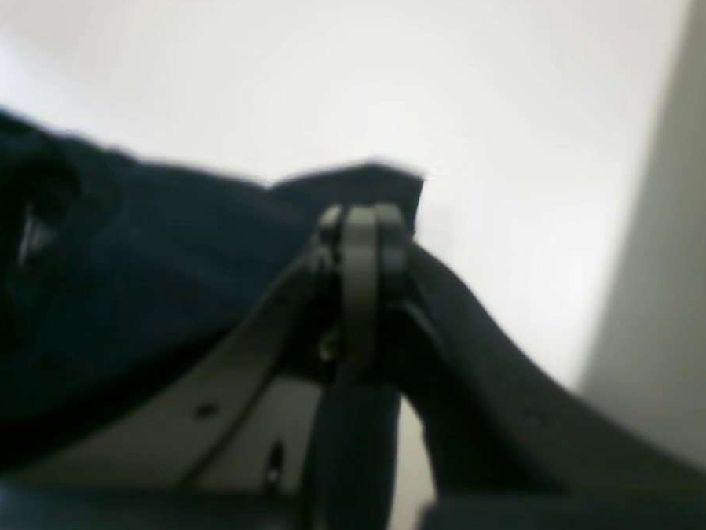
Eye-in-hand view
Input: Which object has the greater depth, the spot at pixel column 479, row 160 or the spot at pixel column 106, row 85?
Output: spot at pixel column 106, row 85
Input: how far away is the spot at pixel column 601, row 34 from the camera in this shot
Measure in centimetres. No need to be exact. Just the number.
Output: 27
Input: Which sits further from the lens, the spot at pixel column 253, row 67 or the spot at pixel column 482, row 431?
Output: spot at pixel column 253, row 67
Input: What distance is the spot at pixel column 322, row 27 from the camera at, in centimetres? No need to be exact. Just the number.
Output: 28
